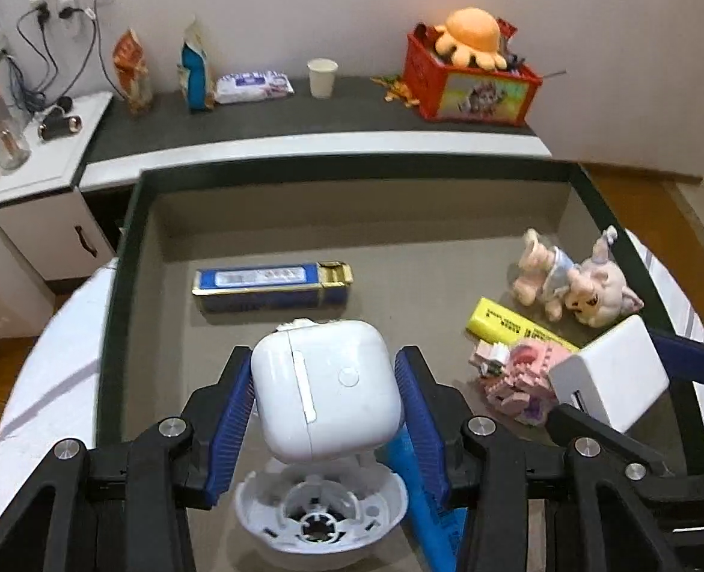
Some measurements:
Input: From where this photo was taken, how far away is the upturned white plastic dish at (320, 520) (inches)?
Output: Roughly 3.9 in from the viewpoint.
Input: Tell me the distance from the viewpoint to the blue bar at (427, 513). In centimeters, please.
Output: Roughly 13.6 cm from the viewpoint.
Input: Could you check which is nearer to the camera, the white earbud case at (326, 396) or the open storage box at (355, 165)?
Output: The white earbud case.
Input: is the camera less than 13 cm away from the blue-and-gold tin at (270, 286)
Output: no
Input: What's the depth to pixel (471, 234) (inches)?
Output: Around 9.2 in.
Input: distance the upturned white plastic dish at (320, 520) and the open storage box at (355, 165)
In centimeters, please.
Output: That's roughly 16.5 cm.
